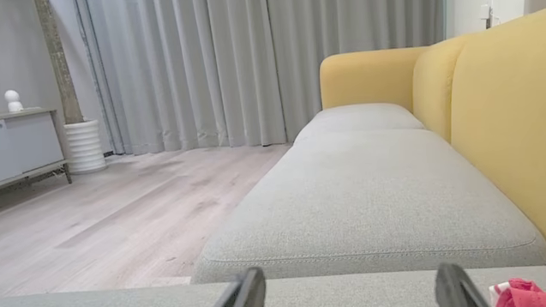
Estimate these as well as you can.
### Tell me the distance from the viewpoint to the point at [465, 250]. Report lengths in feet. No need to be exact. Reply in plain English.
Depth: 2 ft.

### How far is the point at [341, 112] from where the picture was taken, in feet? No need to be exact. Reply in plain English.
Around 7 ft.

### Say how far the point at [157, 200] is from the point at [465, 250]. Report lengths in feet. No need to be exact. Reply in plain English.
About 6 ft.

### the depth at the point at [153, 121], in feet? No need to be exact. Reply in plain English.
Roughly 13 ft.

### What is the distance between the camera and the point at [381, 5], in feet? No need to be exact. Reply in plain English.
Approximately 11 ft.

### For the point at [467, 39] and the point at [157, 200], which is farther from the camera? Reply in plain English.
The point at [157, 200].

